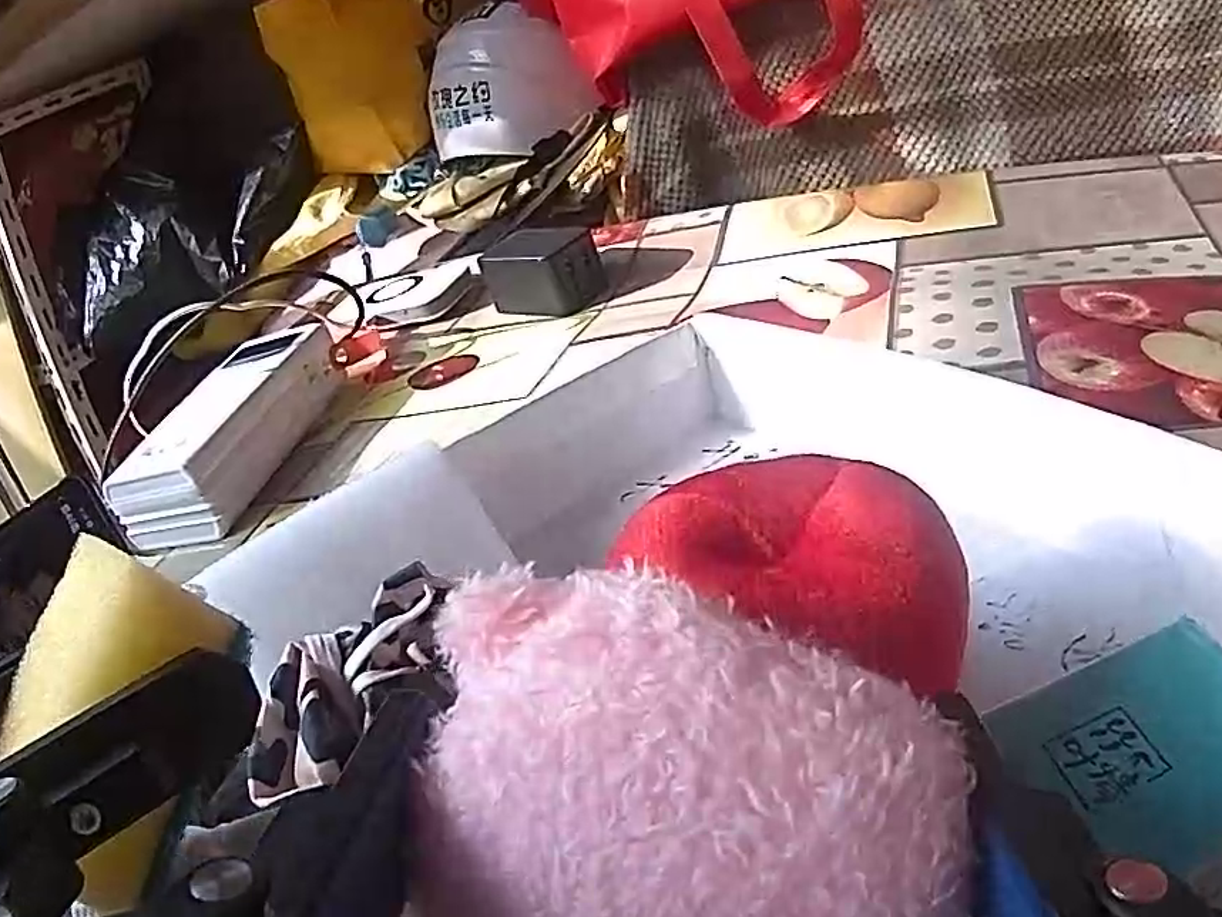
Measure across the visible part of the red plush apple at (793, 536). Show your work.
Actual size ≈ 5.9 cm
Edges: (669, 485), (970, 610)
Apparent size = √((970 − 669)² + (610 − 485)²) = 326 px
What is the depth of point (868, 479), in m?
0.154
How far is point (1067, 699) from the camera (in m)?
0.145
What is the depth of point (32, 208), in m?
0.826
